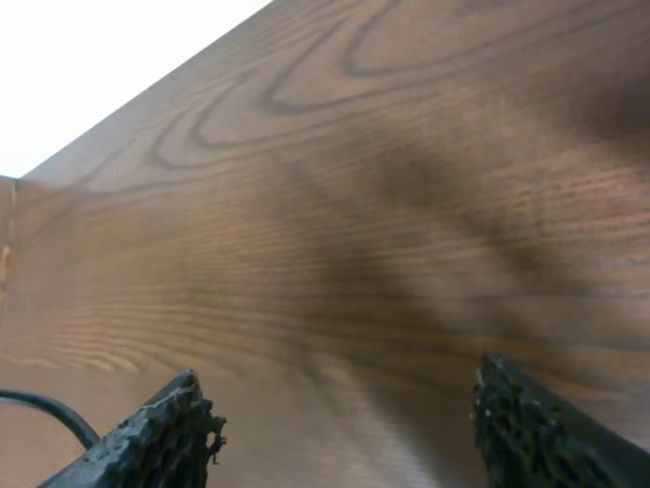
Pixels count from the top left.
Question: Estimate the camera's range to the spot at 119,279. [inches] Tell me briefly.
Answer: The estimated depth of the spot at 119,279 from the camera is 21.5in.

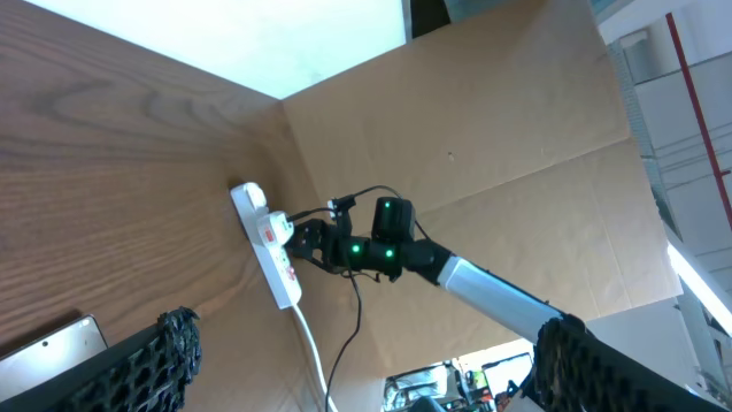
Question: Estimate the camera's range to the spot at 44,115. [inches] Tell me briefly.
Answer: The estimated depth of the spot at 44,115 from the camera is 12.7in.

